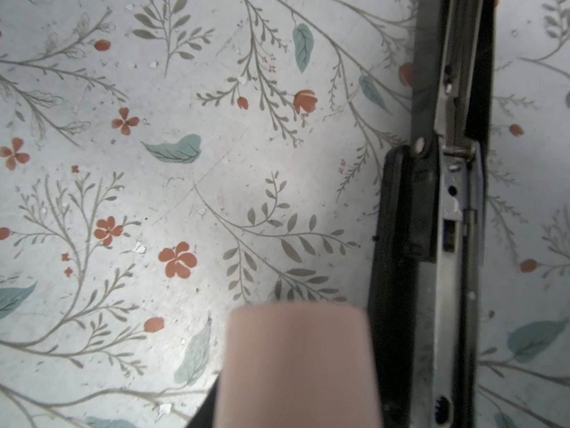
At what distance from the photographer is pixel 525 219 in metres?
0.111

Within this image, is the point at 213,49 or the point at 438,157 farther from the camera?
the point at 213,49

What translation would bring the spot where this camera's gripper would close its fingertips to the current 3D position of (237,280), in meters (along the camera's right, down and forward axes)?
(-0.024, -0.019, 0.019)

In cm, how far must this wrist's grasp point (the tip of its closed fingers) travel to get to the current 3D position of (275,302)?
2.1

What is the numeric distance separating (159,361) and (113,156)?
0.093 meters

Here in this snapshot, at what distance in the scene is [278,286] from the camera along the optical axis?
0.113m

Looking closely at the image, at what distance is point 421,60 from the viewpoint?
0.106 m

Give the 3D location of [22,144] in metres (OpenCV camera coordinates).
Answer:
(-0.127, -0.032, 0.120)

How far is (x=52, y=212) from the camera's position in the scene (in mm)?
118

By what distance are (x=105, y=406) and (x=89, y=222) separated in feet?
0.260

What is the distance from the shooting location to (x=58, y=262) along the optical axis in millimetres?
117

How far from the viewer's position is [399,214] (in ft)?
0.320

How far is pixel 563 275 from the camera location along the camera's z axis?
110 mm

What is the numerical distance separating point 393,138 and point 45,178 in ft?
0.555

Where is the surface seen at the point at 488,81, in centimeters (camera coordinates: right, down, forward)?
(7.9, -4.8, 8.8)

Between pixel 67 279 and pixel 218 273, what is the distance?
0.071m

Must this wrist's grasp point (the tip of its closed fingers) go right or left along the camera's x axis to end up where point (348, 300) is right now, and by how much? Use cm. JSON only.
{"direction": "right", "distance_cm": 2.7}

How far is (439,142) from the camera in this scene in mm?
88

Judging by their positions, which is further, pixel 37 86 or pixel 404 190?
pixel 37 86

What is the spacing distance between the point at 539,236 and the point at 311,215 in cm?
11.0

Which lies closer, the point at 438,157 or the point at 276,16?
the point at 438,157

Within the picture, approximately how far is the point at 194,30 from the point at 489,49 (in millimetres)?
131

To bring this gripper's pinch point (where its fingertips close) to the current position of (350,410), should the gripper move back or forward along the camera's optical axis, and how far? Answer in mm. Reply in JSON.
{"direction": "back", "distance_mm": 38}

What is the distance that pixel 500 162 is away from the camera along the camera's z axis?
11.3 centimetres

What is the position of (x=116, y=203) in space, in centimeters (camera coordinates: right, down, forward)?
(-8.0, -0.5, 11.7)
